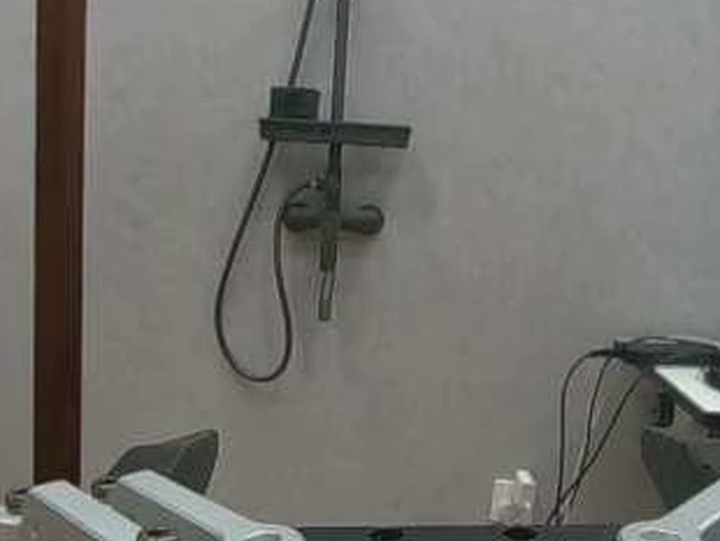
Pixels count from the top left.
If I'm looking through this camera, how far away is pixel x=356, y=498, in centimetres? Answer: 191cm
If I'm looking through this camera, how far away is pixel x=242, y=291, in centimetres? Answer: 186cm
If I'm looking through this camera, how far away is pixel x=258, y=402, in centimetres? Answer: 189cm
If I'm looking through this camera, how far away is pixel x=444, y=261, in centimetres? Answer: 184cm
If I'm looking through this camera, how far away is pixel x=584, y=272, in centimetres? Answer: 184cm
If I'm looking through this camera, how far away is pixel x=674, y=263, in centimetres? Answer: 183cm
